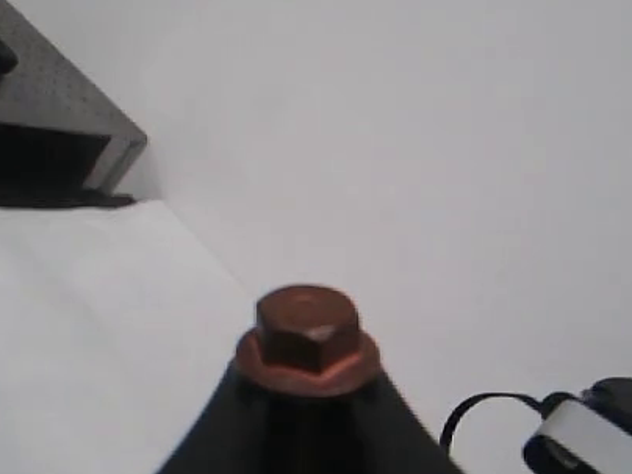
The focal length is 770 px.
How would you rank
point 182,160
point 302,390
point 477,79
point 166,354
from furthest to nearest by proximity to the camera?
point 182,160 → point 477,79 → point 166,354 → point 302,390

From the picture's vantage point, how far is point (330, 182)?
799 millimetres

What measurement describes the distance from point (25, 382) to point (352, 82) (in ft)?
1.42

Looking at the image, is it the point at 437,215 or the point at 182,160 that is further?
the point at 182,160

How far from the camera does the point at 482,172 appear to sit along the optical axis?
0.73 metres

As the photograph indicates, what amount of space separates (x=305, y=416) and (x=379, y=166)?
683mm

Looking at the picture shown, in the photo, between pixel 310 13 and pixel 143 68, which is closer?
pixel 310 13

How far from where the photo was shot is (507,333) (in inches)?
28.92

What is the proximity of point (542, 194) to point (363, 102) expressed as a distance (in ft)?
0.65

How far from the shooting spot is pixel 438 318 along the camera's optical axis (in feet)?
2.50

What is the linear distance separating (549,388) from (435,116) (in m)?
0.27

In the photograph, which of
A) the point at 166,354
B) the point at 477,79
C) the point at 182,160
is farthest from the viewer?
the point at 182,160

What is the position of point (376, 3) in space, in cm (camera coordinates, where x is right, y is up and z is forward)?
(6.0, 23.2, 76.0)

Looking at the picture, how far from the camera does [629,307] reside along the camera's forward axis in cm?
68.7

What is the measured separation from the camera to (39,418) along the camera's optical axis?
49.6 cm

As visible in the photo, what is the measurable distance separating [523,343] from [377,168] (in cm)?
21.7

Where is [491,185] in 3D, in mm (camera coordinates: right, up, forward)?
(166, 49, 730)

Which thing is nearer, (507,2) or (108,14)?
(507,2)

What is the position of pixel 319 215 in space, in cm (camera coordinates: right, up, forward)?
(0.4, 2.3, 80.9)

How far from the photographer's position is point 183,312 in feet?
2.40

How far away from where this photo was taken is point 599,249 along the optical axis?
2.277 feet

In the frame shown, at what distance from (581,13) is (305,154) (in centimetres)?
29.6

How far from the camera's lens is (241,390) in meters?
0.10
